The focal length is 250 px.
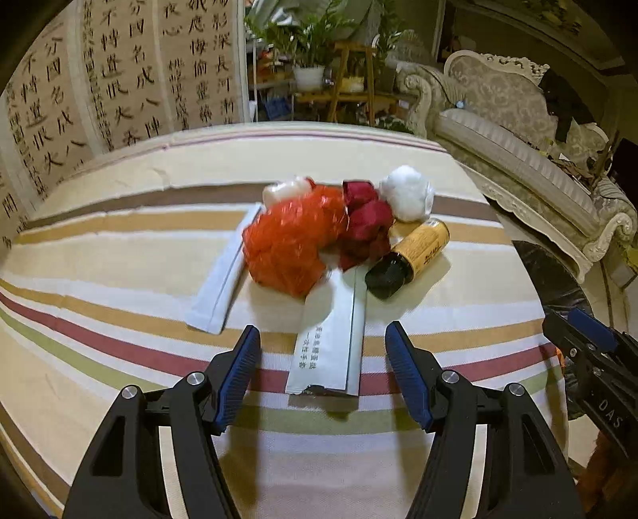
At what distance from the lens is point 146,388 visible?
3.84 inches

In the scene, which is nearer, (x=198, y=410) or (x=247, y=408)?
(x=198, y=410)

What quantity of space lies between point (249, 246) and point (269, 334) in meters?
0.048

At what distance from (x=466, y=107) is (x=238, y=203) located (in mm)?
2079

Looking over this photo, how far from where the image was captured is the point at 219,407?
6.5 centimetres

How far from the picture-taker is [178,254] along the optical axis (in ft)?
0.511

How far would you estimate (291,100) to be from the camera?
119.6 cm

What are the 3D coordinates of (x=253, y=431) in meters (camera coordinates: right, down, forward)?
(-0.032, 0.077, 0.094)

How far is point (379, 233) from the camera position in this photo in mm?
134

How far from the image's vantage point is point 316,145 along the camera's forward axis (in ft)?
0.879

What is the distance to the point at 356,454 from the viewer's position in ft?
0.294

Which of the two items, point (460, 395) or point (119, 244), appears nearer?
point (460, 395)

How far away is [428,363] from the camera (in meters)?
0.084

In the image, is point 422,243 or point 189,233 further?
point 189,233

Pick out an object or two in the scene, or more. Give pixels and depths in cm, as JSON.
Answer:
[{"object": "white wad", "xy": [407, 196], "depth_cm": 17.0}, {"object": "crumpled orange-red plastic bag", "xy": [291, 244], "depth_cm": 11.7}, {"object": "black cap", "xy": [388, 275], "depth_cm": 13.2}, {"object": "striped desk", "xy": [120, 280], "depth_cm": 13.8}, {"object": "long white paper sleeve", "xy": [331, 347], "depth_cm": 11.1}]

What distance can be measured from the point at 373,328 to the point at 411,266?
1.63 inches

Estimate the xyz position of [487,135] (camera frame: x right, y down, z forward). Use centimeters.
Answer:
(95.3, -76.7, 102.4)

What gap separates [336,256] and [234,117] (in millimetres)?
1003
